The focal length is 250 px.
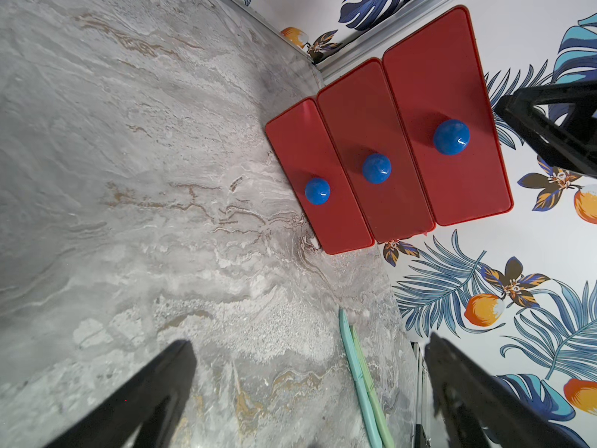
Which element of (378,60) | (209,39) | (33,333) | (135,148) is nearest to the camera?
(33,333)

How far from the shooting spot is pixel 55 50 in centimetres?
14.5

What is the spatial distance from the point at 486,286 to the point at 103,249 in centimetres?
69.1

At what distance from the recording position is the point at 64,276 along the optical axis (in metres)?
0.13

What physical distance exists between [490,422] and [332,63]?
683 millimetres

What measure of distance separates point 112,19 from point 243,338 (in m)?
0.24

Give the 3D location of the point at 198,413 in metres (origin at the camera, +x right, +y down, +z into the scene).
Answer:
(-0.062, 0.110, 0.166)

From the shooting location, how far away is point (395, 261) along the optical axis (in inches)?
25.60

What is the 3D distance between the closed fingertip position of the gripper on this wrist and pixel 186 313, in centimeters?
11.0

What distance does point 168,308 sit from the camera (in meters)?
0.17

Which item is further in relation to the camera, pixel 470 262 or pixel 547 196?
pixel 470 262

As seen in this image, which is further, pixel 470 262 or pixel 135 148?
pixel 470 262

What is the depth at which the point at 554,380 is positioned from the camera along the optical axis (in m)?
0.53

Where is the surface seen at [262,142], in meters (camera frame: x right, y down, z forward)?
(-0.042, -0.092, 0.296)

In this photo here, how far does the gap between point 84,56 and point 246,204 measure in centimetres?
14.3

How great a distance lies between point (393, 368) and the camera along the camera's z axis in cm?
47.8

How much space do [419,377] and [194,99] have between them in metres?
0.71

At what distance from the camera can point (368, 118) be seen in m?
0.24

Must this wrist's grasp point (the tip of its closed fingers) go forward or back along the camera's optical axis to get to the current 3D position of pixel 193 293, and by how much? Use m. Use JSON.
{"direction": "forward", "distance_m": 0.083}

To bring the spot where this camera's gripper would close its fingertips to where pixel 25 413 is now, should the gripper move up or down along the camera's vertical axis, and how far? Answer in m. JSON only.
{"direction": "down", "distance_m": 0.025}

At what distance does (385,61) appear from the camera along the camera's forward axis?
215mm

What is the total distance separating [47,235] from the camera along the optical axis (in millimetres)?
127

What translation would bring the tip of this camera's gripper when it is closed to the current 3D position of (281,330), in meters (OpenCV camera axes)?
(-0.021, 0.049, 0.150)

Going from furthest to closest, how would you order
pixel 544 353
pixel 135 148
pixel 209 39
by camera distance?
pixel 544 353 → pixel 209 39 → pixel 135 148

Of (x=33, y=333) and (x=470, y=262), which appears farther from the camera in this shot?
(x=470, y=262)

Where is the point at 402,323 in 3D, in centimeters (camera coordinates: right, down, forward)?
(24.6, 21.8, 58.9)

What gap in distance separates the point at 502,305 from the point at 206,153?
677 millimetres
